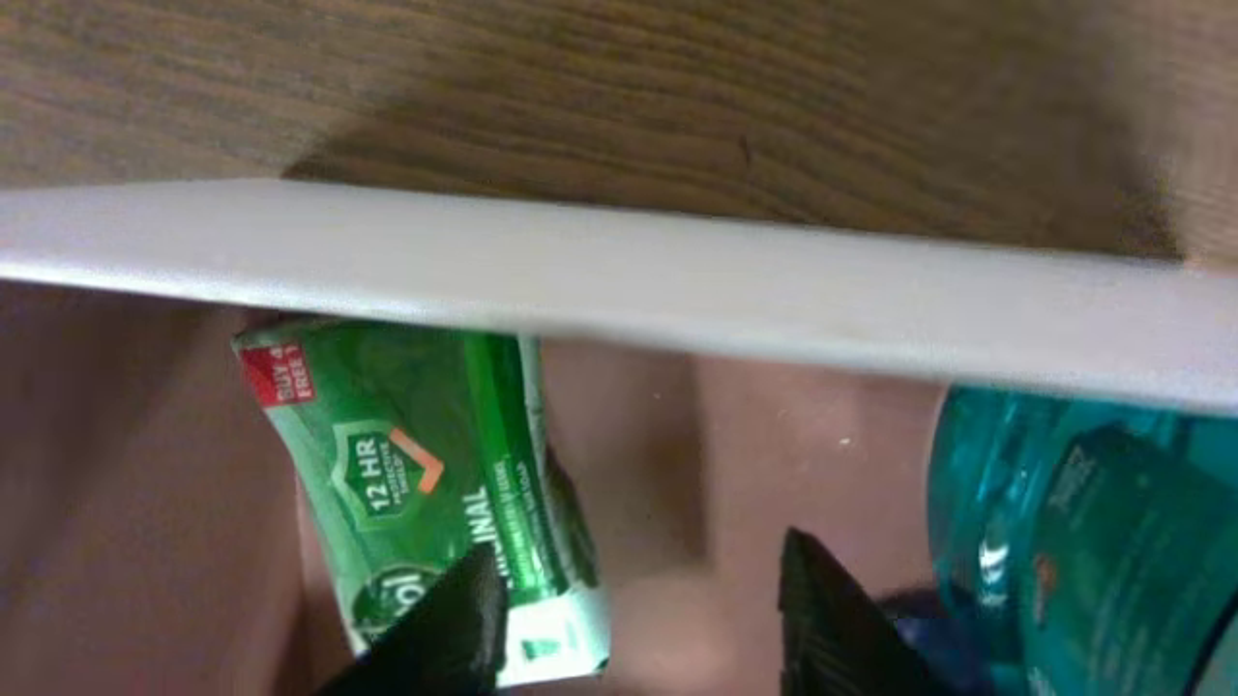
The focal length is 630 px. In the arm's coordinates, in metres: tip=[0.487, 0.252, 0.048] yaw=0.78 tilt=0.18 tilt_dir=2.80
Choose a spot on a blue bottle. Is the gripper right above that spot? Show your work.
Blue bottle: pixel (1084, 522)
Going straight down, the gripper lands at: (632, 436)
Offset right in the picture: about 0.067 m
Offset up in the picture: about 0.011 m (measured in the arm's xy plane; from this camera angle, the point appears below the landing spot)
Picture right, in the arm's axes = (cos(yaw), sin(yaw)) = (cos(0.78), sin(0.78)) = (0.711, 0.703)
Picture up, in the arm's axes = (-sin(yaw), cos(yaw)) = (-0.703, 0.711)
Move = offset right * picture right + offset up * picture up = 0.067 * (0.711, 0.703) + 0.011 * (-0.703, 0.711) = (0.040, 0.055) m
New position = tip + move = (0.487, 0.252) + (0.040, 0.055) = (0.527, 0.307) m
Length of the move = sqrt(0.040^2 + 0.055^2) = 0.068 m
Lined up (within 0.02 m)? 0.068 >= 0.02, so no
